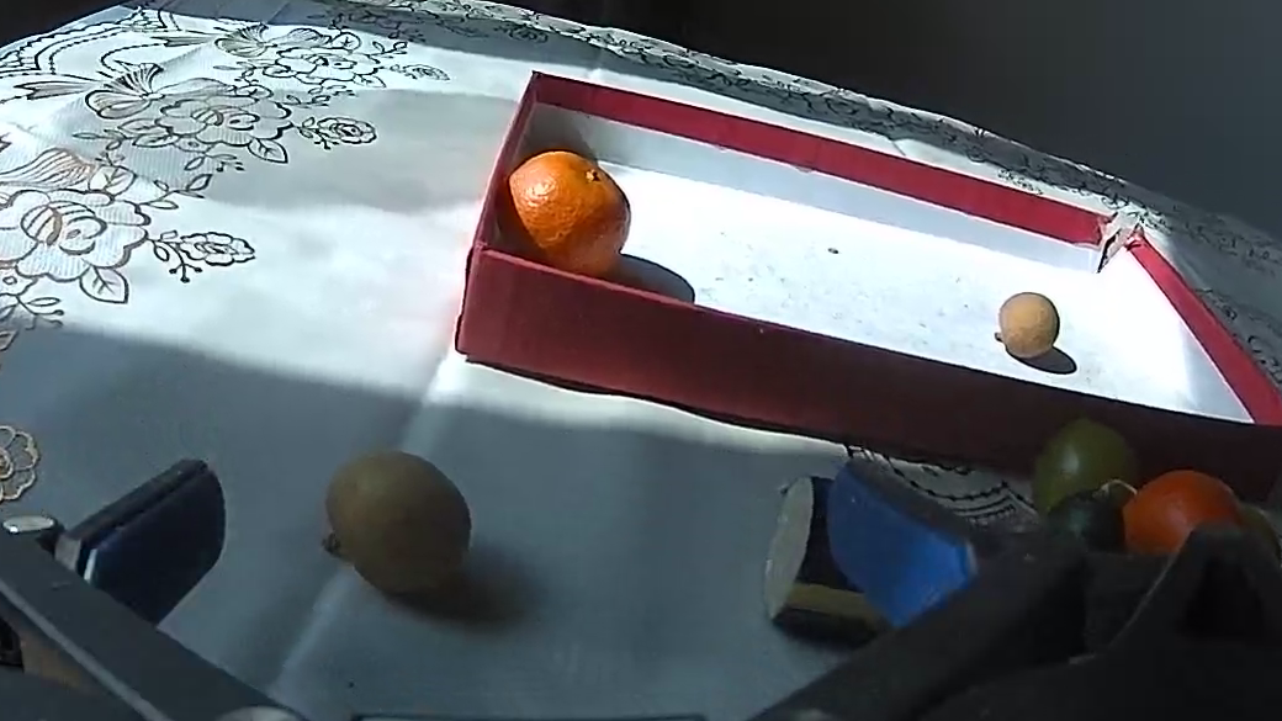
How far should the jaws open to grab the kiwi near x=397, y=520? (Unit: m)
0.029 meters
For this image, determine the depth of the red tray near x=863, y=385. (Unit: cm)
24.3 centimeters
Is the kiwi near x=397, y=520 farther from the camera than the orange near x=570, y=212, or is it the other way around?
the orange
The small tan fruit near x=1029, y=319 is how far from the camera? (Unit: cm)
31.5 centimeters
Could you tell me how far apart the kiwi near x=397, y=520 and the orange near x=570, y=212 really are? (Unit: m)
0.136 meters
